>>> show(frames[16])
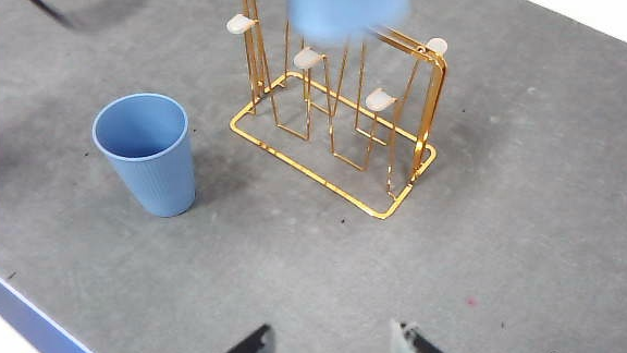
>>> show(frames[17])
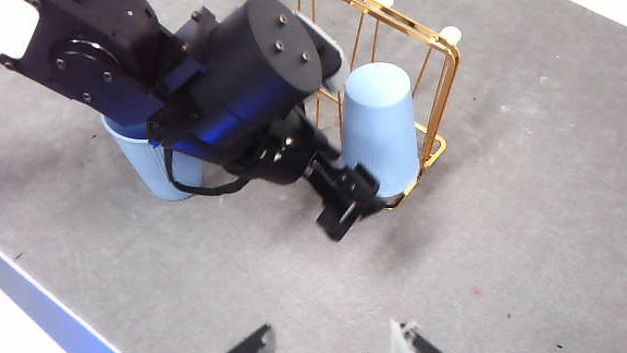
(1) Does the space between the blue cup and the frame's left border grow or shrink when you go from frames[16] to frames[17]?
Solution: Grow
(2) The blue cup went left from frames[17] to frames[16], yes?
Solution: Yes
